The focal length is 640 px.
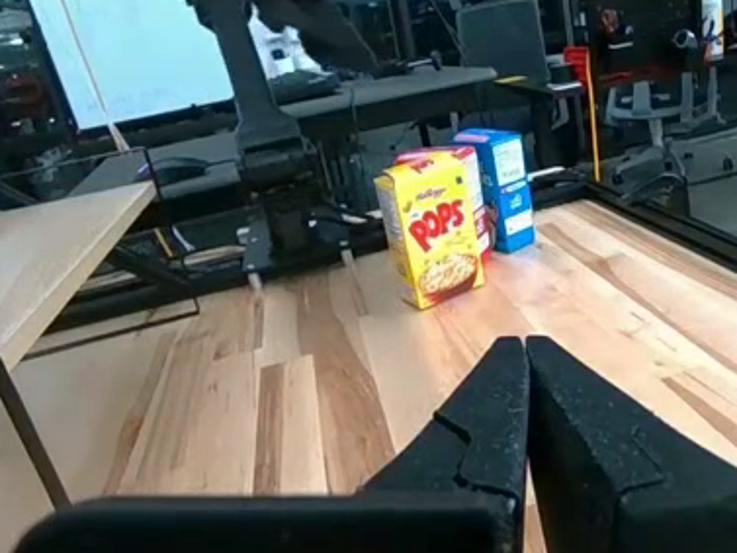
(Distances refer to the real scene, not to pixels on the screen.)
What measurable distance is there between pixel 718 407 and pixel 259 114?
555mm

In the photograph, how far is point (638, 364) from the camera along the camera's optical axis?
424 millimetres

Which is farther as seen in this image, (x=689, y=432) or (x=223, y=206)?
(x=223, y=206)

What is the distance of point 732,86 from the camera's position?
3324 mm

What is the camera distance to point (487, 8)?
10.903 feet

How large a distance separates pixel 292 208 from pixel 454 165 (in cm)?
24.0

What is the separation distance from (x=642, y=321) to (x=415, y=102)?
747 mm

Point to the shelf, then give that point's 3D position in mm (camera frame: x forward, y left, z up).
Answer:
(8, 253), at (477, 243, 17)

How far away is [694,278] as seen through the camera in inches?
20.41

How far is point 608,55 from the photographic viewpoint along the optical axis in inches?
88.65

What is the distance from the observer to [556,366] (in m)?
0.088

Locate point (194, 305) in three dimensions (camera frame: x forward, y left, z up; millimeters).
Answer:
(745, 189, -32)

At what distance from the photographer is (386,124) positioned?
3.701 ft

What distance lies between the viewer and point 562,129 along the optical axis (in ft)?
9.177

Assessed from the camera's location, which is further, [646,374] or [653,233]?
[653,233]

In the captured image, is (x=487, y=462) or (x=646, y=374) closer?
(x=487, y=462)

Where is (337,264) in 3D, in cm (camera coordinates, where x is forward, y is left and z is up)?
(76.4, 3.4, 1.4)

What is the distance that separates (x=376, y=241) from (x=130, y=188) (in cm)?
27.4
